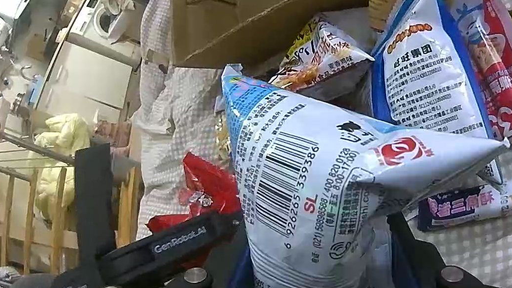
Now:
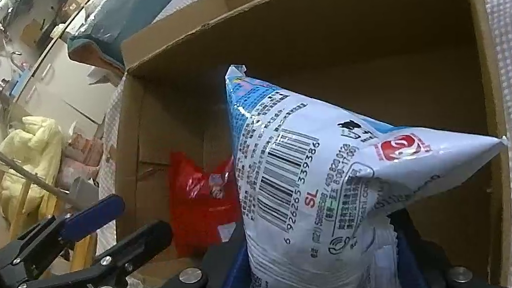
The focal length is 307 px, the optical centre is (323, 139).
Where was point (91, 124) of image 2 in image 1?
[114, 110]
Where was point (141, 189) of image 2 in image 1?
[190, 10]
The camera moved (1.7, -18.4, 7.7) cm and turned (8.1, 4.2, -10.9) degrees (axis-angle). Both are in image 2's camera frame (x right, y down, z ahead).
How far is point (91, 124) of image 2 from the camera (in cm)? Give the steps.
In image 1: (114, 110)
Lens distortion: too large to triangulate
Estimated depth ~ 205.3 cm
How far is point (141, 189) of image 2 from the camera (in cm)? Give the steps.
In image 1: (190, 10)
Lens distortion: too large to triangulate
Estimated depth ~ 24.6 cm
